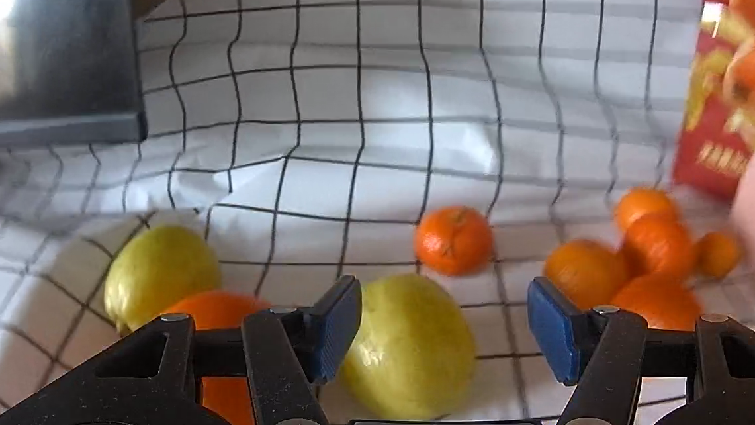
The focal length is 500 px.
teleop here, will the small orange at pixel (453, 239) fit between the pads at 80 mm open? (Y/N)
Y
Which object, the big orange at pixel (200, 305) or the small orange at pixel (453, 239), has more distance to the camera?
the small orange
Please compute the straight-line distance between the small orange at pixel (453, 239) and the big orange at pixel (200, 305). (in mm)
142 mm
